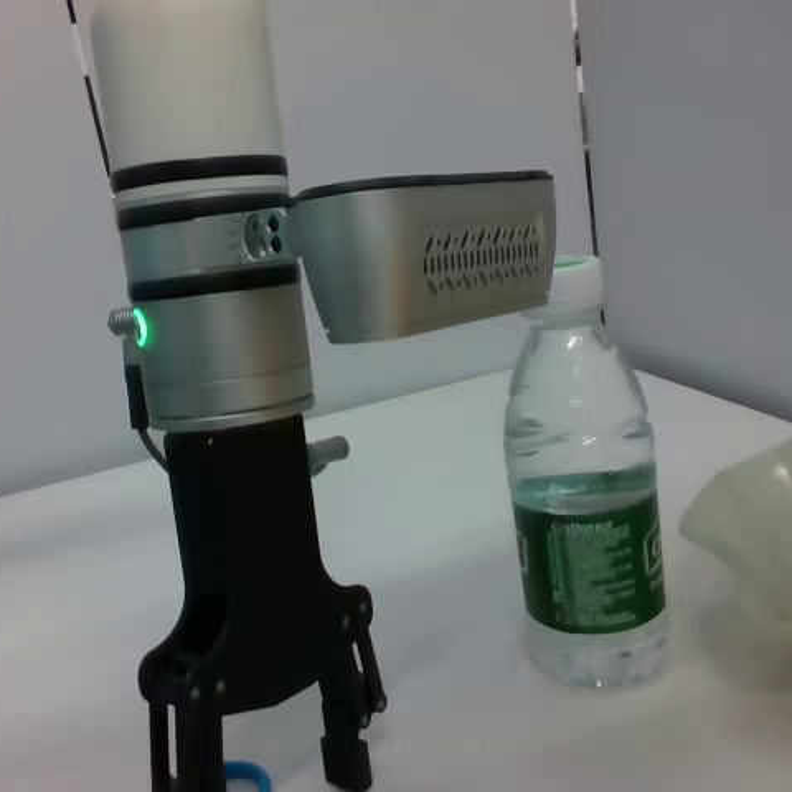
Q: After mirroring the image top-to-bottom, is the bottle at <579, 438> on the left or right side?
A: Right
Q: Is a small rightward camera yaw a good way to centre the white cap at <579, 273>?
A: Yes
